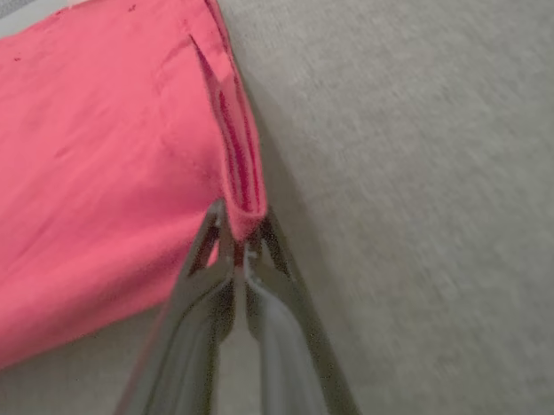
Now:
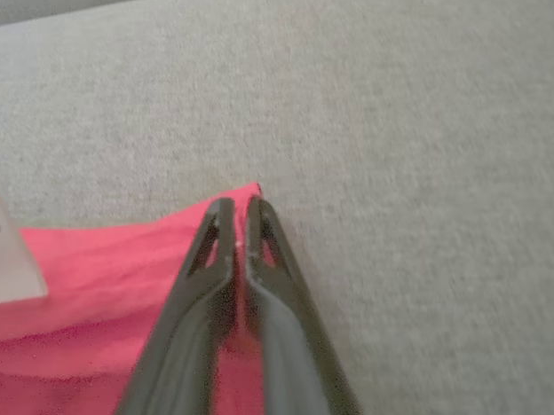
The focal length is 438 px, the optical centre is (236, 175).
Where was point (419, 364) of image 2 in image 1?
out of view
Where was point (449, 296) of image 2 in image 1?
out of view
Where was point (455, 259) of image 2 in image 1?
out of view
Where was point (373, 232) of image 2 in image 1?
out of view
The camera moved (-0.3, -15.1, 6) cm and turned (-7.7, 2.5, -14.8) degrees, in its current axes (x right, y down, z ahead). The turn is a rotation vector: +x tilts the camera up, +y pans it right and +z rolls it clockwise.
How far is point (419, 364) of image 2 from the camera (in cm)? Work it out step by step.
Match in image 1: out of view, so can't triangulate
Estimated depth ≈ 12.8 cm
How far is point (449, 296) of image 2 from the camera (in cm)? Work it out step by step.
Match in image 1: out of view, so can't triangulate
Estimated depth ≈ 13.7 cm
